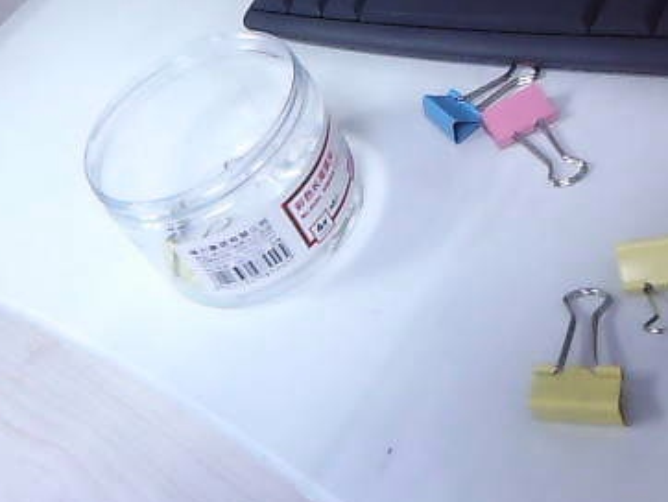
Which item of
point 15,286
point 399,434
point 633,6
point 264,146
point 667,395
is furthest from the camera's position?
point 15,286

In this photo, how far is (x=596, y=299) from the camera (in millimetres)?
288

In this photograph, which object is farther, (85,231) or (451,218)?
(85,231)

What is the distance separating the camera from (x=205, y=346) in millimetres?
341

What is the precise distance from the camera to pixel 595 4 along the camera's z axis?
342mm

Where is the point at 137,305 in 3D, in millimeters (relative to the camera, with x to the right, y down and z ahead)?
(-88, 25, 371)

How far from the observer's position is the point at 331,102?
1.330 ft

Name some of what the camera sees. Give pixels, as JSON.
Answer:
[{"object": "round transparent plastic box", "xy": [222, 172]}]

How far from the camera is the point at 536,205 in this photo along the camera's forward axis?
0.322 meters

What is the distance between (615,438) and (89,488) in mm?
244

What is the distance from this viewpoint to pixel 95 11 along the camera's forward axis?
22.50 inches

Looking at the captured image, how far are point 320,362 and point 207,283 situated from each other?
58 millimetres

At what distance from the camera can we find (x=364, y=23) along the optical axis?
40.3 centimetres

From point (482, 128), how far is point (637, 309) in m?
0.107

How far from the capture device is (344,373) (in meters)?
0.308

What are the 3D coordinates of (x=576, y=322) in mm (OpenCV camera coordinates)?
(78, 23, 286)

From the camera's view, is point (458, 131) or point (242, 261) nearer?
point (242, 261)

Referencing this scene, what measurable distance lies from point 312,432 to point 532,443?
0.074 meters
